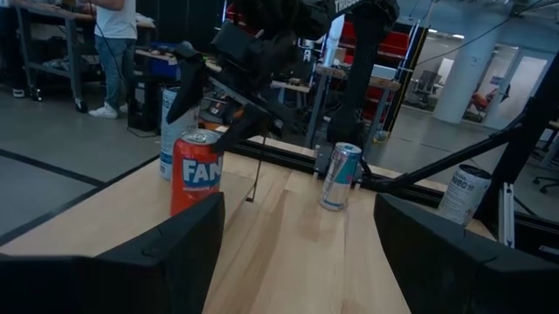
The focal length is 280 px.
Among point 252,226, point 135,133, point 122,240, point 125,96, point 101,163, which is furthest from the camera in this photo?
point 125,96

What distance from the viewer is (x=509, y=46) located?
4.55m

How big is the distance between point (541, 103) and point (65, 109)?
385.2 centimetres

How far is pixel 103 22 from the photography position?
2.56m

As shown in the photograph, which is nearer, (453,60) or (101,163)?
(101,163)

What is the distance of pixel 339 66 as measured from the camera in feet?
8.53

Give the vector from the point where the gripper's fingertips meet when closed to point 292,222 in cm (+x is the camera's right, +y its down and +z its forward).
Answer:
(0.9, 9.7, 41.1)

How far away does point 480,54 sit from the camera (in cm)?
461.1

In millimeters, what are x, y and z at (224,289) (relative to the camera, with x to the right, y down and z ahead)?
(-73, 164, 357)

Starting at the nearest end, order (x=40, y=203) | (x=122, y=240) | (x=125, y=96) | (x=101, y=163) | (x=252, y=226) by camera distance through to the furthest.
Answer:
1. (x=122, y=240)
2. (x=252, y=226)
3. (x=40, y=203)
4. (x=101, y=163)
5. (x=125, y=96)

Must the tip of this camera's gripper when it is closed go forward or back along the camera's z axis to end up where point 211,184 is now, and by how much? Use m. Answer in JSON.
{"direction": "forward", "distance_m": 0.265}

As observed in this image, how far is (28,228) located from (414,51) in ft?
13.62

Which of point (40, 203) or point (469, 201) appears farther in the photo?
point (40, 203)

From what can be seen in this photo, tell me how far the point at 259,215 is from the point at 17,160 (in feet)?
7.82

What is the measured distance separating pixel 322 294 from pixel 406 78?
379.8 centimetres

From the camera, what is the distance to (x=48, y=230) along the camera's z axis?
1.072 ft

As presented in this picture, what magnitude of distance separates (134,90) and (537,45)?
5.95 meters

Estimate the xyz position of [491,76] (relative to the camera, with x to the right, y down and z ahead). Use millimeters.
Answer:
(3520, -1403, 4695)

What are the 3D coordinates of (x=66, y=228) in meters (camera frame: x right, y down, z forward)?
(-0.258, 0.082, 0.336)

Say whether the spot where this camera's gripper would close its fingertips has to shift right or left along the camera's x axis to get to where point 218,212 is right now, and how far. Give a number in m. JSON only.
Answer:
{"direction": "left", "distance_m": 0.031}

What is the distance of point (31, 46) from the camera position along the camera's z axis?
3039 mm

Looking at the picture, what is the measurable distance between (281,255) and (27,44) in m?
3.99

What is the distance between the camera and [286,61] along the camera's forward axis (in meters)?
0.39

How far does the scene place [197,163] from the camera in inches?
13.83

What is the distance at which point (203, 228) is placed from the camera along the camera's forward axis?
3.14 inches

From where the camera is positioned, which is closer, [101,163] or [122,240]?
[122,240]

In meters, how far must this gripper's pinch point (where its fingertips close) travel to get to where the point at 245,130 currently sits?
0.26
